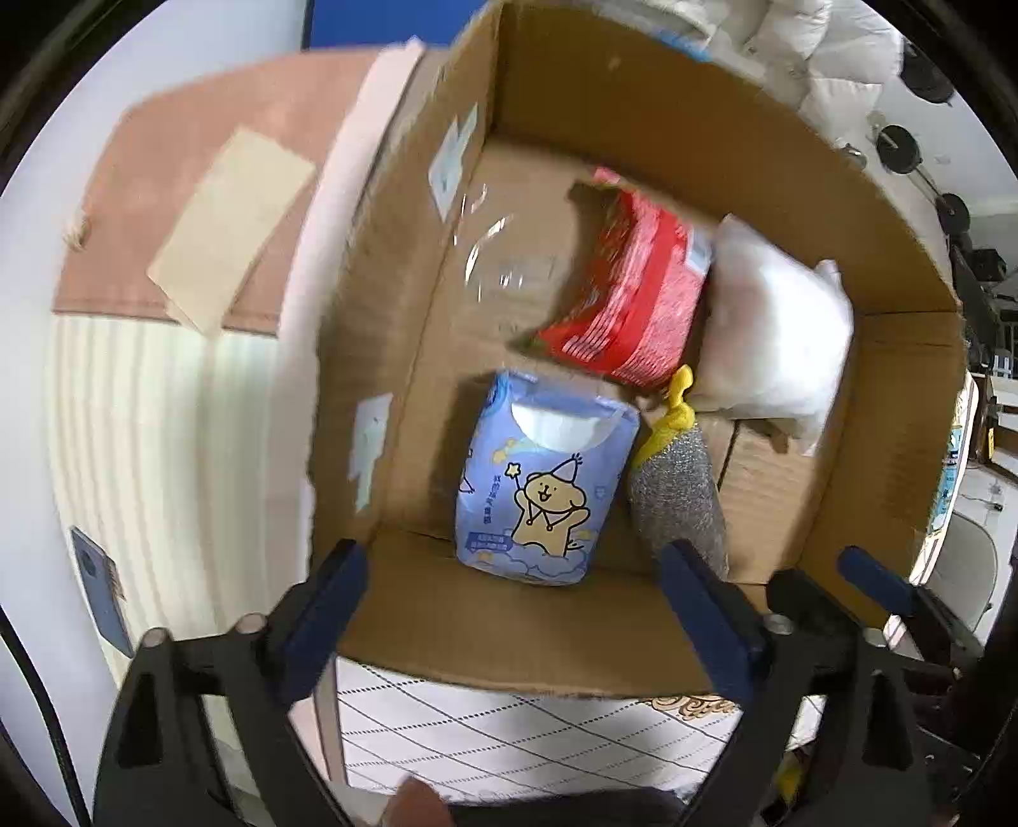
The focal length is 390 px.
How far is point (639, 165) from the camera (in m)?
0.176
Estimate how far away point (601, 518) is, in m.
0.181
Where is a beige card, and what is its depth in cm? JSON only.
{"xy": [252, 182], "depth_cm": 17.0}
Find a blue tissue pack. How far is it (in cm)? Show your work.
Pixel: (546, 457)
Opposite edges: (467, 458), (609, 505)
Apparent size = √((609 − 467)² + (505 − 458)²) = 150 px
True size ≈ 7.1 cm
Distance = focal length × true size / apparent size = 390 × 7.1 / 150 = 18.5 cm
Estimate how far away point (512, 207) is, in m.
0.187
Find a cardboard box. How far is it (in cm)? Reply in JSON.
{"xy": [436, 343], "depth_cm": 19.7}
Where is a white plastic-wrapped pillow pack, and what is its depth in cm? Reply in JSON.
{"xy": [779, 322], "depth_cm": 15.3}
